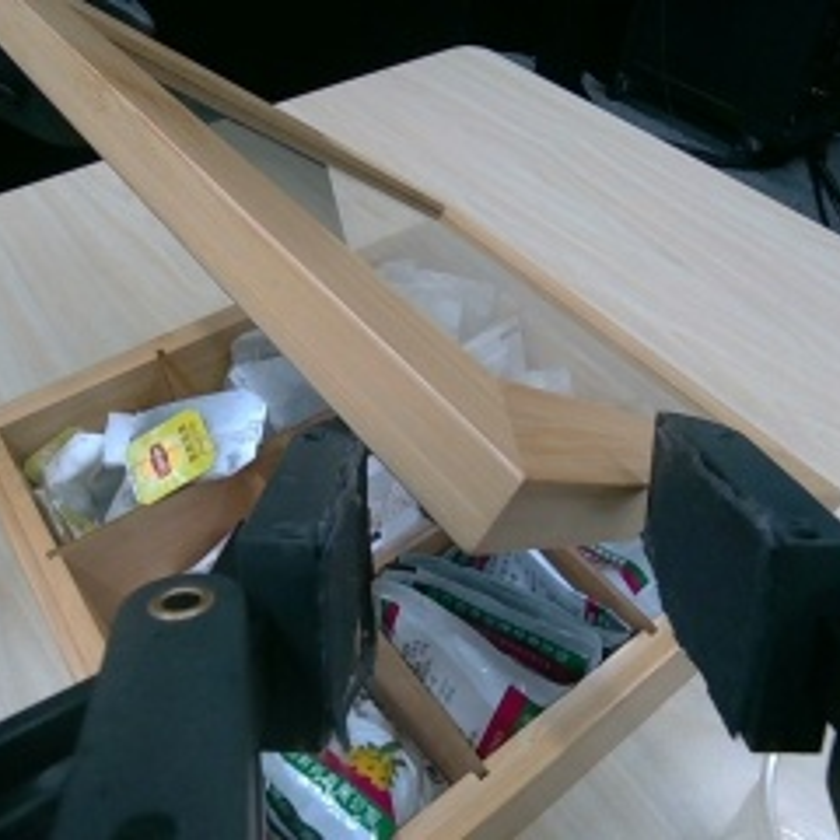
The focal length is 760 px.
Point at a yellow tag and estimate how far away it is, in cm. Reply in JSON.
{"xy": [173, 453], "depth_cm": 27.0}
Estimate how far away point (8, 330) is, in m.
0.432
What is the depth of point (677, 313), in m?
0.456
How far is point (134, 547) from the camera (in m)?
0.273
